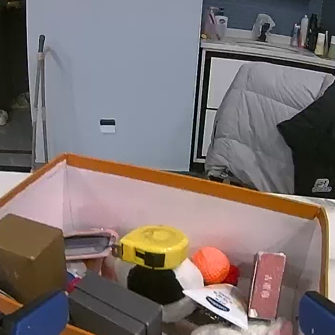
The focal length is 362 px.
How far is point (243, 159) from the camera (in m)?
0.930
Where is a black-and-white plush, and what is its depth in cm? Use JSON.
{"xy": [161, 285], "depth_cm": 29.0}
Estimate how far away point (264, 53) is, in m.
1.739
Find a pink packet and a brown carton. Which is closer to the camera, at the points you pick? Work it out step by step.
Pink packet: at (267, 285), depth ≈ 29.1 cm
Brown carton: at (22, 255), depth ≈ 24.2 cm
Comparison: 24.2 < 29.1
Closer to the camera: brown carton
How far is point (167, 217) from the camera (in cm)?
39.5
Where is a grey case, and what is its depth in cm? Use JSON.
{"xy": [116, 313], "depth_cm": 26.4}
